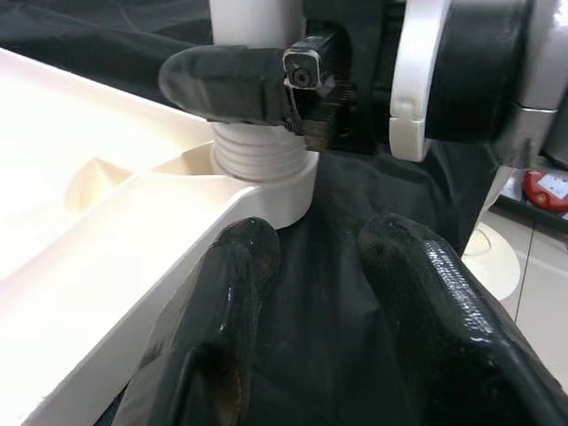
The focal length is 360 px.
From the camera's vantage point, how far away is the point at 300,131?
0.121 metres

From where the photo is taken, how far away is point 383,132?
115 millimetres

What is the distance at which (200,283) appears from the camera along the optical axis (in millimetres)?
66

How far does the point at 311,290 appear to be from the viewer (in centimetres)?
17.4

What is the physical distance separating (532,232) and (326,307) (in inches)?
39.51

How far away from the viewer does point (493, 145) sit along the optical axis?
11.1 centimetres

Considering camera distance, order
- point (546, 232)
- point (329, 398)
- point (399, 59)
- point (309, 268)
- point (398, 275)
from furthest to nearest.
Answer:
point (546, 232) > point (309, 268) > point (329, 398) > point (399, 59) > point (398, 275)

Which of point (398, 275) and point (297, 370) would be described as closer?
point (398, 275)

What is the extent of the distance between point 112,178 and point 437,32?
0.181 meters

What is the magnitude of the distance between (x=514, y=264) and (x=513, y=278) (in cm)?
3.9

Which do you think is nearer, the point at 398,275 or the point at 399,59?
the point at 398,275

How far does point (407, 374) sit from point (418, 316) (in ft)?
0.041

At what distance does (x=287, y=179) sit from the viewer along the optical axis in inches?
6.92

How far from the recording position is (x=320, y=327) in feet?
0.527

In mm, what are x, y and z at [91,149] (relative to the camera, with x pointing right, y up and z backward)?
(-119, 39, -212)

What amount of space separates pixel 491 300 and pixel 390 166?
18.7cm

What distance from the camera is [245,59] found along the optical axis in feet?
0.389

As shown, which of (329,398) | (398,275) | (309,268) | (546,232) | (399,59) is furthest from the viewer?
(546,232)

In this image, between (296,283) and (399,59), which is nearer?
(399,59)

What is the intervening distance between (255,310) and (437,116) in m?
0.080

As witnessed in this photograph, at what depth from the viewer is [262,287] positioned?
0.083 metres

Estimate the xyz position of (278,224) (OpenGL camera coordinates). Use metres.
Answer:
(-0.007, -0.005, -0.192)

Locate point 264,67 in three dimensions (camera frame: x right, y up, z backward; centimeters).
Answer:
(-0.8, 4.7, -11.5)
